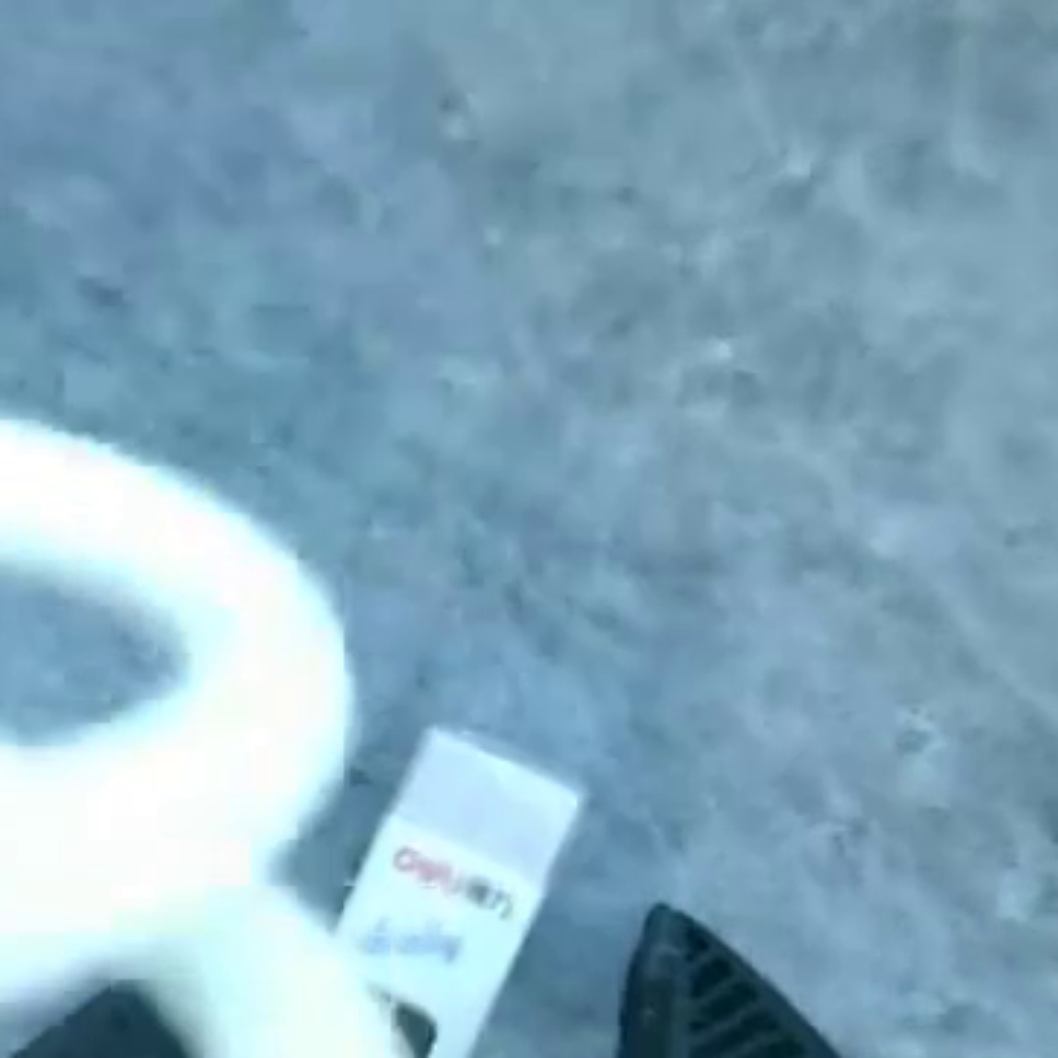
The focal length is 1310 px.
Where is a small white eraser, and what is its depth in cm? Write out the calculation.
Position in the image: (444, 902)
Endpoints: (357, 880), (515, 955)
Apparent size = √((515 − 357)² + (955 − 880)²) = 175 px
Actual size ≈ 1.6 cm
Depth = focal length × actual size / apparent size = 1310 × 1.6 / 175 = 12.0 cm
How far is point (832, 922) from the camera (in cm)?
12.8
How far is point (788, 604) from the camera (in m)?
0.128
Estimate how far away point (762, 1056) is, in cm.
10.4
